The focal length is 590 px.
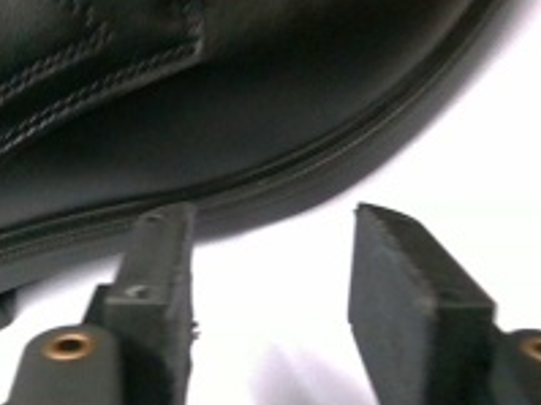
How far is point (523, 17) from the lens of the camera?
0.192m

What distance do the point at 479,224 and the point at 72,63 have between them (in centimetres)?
10.4

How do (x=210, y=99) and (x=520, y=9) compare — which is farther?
(x=520, y=9)

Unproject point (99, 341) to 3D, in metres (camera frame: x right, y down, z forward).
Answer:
(-0.020, 0.016, 0.067)

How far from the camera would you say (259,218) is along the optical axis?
0.158 m

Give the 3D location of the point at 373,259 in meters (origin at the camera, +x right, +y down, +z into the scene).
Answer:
(0.015, 0.009, 0.092)

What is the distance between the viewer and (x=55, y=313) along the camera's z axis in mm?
150

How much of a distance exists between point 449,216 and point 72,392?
0.117 meters

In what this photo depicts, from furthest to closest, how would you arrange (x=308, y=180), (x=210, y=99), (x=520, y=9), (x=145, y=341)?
(x=520, y=9)
(x=308, y=180)
(x=210, y=99)
(x=145, y=341)

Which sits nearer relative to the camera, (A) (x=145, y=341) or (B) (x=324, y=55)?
(A) (x=145, y=341)

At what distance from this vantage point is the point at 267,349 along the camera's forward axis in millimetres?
138

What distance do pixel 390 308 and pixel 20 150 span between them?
0.078 m

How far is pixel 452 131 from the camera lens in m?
0.170

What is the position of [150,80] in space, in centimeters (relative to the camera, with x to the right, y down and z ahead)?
(-2.5, -2.6, 12.3)

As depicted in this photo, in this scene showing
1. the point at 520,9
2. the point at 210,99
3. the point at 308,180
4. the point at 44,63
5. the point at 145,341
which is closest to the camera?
the point at 145,341

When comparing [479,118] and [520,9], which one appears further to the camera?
[520,9]

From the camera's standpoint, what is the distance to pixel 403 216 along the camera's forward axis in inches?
3.82

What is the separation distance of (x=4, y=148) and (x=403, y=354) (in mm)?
84

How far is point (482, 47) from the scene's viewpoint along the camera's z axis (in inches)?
7.39

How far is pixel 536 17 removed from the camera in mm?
191

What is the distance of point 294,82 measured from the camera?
0.464ft

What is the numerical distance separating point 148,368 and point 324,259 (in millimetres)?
84
